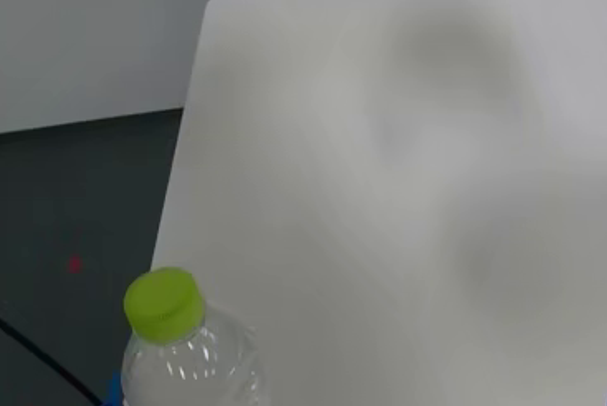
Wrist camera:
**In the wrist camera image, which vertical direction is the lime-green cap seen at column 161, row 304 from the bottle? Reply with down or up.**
Up.

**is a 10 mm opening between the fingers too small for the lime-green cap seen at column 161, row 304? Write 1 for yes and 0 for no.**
1

